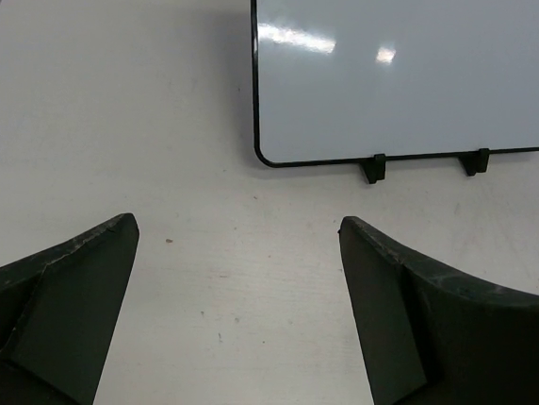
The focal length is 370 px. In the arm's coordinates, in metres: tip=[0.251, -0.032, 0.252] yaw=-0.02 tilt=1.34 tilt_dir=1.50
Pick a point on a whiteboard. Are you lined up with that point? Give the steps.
Whiteboard: at (390, 53)
Where the gripper would land, going straight down: (200, 304)
Gap right in the image ≈ 0.181 m
Gap up in the image ≈ 0.247 m
Image right, in the arm's axes = (cos(yaw), sin(yaw)) = (cos(-0.02), sin(-0.02)) = (1.000, -0.020)
Image up, in the arm's axes = (-sin(yaw), cos(yaw)) = (0.020, 1.000)
Move = gap right × image right + gap up × image up = 0.181 × (1.000, -0.020) + 0.247 × (0.020, 1.000) = (0.186, 0.243) m
New position = tip + move = (0.251, -0.032) + (0.186, 0.243) = (0.437, 0.211) m
Distance to move = √(0.186² + 0.243²) = 0.306 m
Lined up (within 0.02 m)? 0.306 ≥ 0.02, so no
